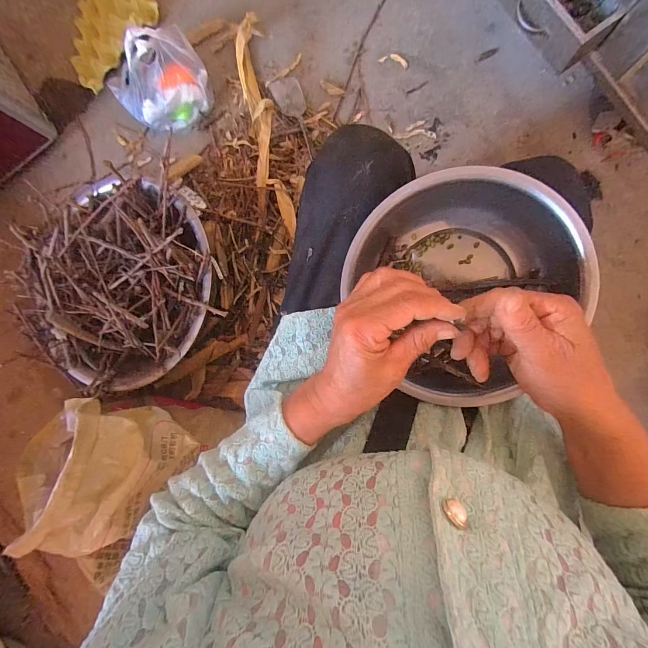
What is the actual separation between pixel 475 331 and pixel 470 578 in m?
0.16

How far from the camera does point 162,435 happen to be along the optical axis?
0.52 meters

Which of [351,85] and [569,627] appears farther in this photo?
[351,85]

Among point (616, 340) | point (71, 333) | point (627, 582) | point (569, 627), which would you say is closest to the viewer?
point (569, 627)

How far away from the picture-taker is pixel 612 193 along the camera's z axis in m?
0.69

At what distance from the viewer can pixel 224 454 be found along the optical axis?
0.964 ft

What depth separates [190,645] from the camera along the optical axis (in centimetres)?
17.4

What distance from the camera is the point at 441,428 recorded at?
0.958 ft

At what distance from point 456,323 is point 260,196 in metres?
0.59

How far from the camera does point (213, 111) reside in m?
0.75

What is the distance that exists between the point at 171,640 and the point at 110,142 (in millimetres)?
951

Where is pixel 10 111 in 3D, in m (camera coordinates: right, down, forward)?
(-0.617, -0.418, 0.658)

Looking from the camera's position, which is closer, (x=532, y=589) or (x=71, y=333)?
(x=532, y=589)

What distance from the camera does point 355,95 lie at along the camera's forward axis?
0.73 meters

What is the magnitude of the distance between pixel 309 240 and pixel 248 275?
399 millimetres

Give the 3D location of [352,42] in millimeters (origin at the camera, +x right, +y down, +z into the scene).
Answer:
(62, -613, 729)

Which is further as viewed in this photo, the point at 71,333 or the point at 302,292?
the point at 71,333

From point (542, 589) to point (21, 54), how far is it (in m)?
1.24

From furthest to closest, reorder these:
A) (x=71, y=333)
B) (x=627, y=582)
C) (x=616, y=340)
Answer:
(x=616, y=340), (x=71, y=333), (x=627, y=582)

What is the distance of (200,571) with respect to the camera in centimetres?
21.7

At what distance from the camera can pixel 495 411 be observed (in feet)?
1.03

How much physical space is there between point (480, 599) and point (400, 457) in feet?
0.29

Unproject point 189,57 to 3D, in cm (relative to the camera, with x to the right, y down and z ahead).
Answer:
(-26.8, -53.3, 66.7)
